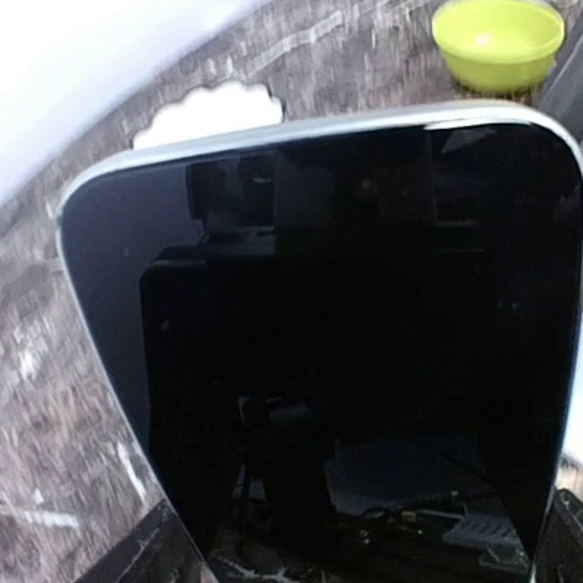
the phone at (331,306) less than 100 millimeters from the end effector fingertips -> Yep
